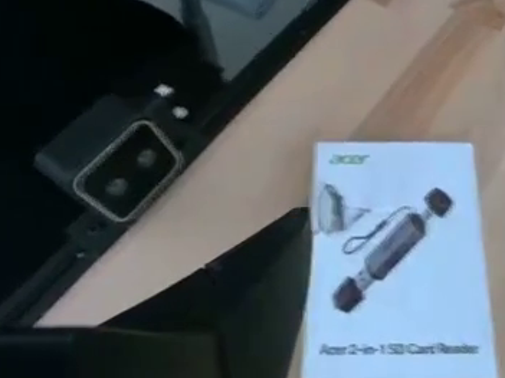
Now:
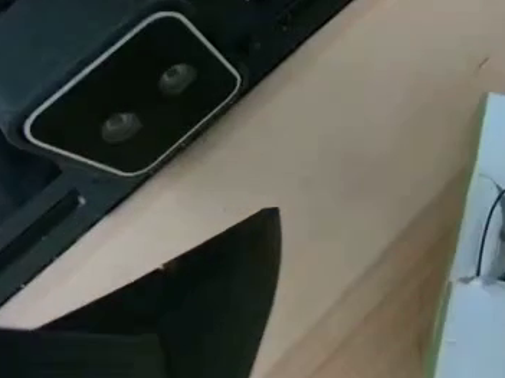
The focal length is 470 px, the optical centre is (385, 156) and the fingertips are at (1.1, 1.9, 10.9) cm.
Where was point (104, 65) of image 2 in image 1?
[113, 151]
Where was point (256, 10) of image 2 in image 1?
[187, 125]
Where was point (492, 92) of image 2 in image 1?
[318, 142]
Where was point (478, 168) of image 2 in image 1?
[316, 179]
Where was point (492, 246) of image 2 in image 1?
[328, 215]
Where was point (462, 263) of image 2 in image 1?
[314, 226]
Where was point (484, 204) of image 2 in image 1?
[321, 196]
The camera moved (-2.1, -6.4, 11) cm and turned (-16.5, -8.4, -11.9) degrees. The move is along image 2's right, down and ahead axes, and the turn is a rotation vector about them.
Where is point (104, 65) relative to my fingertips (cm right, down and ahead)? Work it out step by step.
In image 1: (113, 151)
Lens distortion: small
With the camera's turn undone = (113, 151) rotated by (16.5, 8.4, 11.9) degrees = (206, -32)
Disparity in x = 206 − 104 = 102 px
Pixels from centre = 206 − 385 = -179 px
Depth = (focal length × move right − pixels from centre × move ahead) / disparity = (470 × (-2.1) − (-179) × 11) / 102 = (-987 − (-1969)) / 102 = 982 / 102 = 9.6 cm
Right of the camera = (x − centre x) × depth / focal length = (104 − 385) × 9.6 / 470 = -5.7 cm
Down from the camera = (y − centre y) × depth / focal length = (65 − 156) × 9.6 / 470 = -1.9 cm
Offset = (right, down, depth) − fingertips = (-5.7, -1.9, 9.6) − (1.1, 1.9, 10.9) = (-6.8, -3.8, -1.3) cm
Would the fingertips close on that exact spot? no
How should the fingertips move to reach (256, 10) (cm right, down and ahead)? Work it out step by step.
In image 1: (187, 125)
Lens distortion: small
With the camera's turn undone = (187, 125) rotated by (16.5, 8.4, 11.9) degrees = (278, -47)
Disparity in y = -47 − 10 = -57 px
Pixels from centre = -47 − 156 = -203 px
Depth = (focal length × move down − pixels from centre × move ahead) / disparity = (470 × (-6.4) − (-203) × 11) / (-57) = (-3008 − (-2233)) / (-57) = -775 / (-57) = 13.6 cm
Right of the camera = (x − centre x) × depth / focal length = (256 − 385) × 13.6 / 470 = -3.7 cm
Down from the camera = (y − centre y) × depth / focal length = (10 − 156) × 13.6 / 470 = -4.2 cm
Offset = (right, down, depth) − fingertips = (-3.7, -4.2, 13.6) − (1.1, 1.9, 10.9) = (-4.8, -6.1, 2.7) cm
Would the fingertips close on that exact spot? no
